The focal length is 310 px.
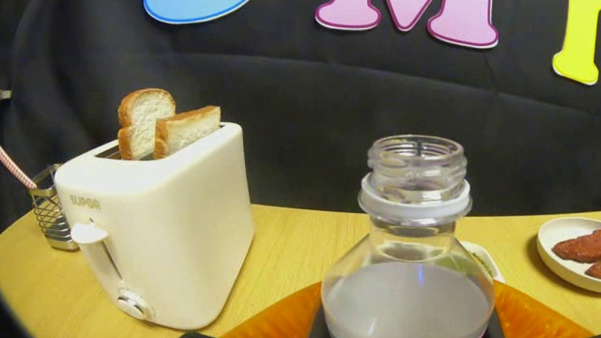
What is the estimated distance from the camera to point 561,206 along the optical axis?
552mm

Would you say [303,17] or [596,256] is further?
[303,17]

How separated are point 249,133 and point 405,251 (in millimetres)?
495

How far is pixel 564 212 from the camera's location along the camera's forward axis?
55.7cm

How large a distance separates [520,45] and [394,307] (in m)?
0.635

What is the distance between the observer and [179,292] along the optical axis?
8.51 inches

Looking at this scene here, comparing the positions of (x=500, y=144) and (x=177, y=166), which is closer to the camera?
(x=177, y=166)

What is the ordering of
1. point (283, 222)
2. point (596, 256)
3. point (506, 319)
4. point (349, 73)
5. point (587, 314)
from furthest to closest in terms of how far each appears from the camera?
point (349, 73) → point (283, 222) → point (596, 256) → point (587, 314) → point (506, 319)

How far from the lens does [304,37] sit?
489 mm

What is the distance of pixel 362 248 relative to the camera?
0.322ft

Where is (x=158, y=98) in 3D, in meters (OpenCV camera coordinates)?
(-0.161, -0.081, 0.301)

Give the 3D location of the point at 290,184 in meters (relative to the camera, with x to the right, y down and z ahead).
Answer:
(-0.019, 0.033, 0.577)

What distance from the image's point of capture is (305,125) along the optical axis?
0.539 meters

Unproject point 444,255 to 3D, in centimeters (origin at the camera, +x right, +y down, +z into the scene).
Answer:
(4.2, 3.1, 8.3)

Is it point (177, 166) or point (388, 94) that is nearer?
point (177, 166)

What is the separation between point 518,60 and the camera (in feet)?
1.507

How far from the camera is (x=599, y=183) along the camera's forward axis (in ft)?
1.715

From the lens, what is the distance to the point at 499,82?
0.480 m

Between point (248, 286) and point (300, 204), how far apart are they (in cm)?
30.7

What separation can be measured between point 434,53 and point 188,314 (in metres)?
0.565

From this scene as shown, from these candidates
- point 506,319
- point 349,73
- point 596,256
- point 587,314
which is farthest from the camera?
point 349,73

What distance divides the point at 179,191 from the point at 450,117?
1.597ft

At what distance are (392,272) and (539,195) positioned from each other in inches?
27.27
